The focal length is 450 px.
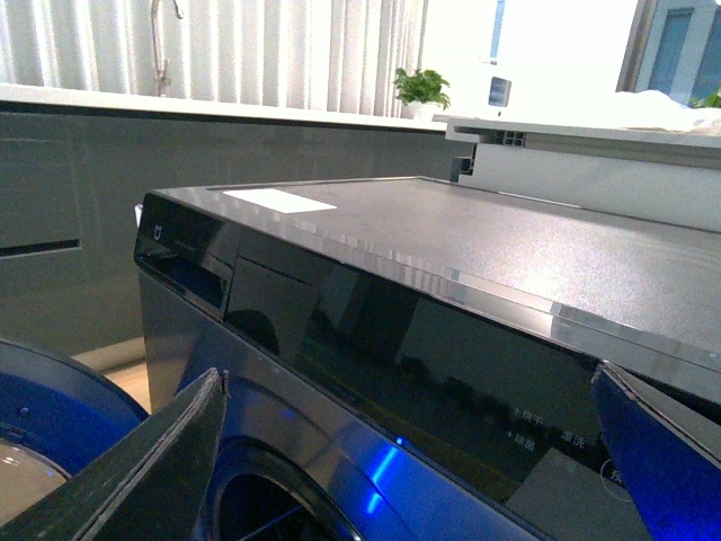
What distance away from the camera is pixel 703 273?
376 mm

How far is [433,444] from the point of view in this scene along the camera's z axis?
0.868 ft

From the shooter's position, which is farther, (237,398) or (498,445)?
(237,398)

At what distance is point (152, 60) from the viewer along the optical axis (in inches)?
70.05

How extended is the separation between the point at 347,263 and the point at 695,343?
207 millimetres

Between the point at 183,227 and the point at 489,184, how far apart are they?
0.572m

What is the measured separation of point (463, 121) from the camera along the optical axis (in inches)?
33.07

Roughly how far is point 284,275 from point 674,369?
25.9 centimetres

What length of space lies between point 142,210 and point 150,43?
160.4cm

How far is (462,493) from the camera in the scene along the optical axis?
25.4 centimetres

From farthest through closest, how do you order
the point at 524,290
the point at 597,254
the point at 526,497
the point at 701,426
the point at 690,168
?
the point at 690,168, the point at 597,254, the point at 524,290, the point at 526,497, the point at 701,426

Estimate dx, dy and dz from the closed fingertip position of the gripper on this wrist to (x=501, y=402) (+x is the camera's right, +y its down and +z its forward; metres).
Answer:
(0.065, 0.043, 0.131)

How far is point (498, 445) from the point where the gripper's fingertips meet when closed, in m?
0.162

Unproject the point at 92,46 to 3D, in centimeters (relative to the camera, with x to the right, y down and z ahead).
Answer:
(-98.3, -84.1, 162.8)

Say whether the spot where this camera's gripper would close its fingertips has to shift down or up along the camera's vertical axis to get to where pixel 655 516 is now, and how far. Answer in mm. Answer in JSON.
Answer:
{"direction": "down", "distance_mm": 22}

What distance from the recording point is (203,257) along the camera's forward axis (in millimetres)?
434

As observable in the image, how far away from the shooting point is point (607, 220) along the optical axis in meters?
0.603

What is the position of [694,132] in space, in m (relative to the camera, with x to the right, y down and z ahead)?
(0.454, -0.196, 0.605)

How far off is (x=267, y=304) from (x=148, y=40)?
1840 mm

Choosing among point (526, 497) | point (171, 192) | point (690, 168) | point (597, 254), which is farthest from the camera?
point (690, 168)

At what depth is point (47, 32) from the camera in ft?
5.008

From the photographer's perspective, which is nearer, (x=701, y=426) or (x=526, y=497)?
(x=701, y=426)

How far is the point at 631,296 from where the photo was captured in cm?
29.8

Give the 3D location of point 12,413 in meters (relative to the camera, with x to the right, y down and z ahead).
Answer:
(-0.357, 0.141, 0.456)

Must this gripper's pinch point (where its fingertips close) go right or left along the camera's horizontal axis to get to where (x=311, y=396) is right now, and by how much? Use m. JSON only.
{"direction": "left", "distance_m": 0.046}

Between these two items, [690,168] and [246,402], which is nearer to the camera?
[246,402]

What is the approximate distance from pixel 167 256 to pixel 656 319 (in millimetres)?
443
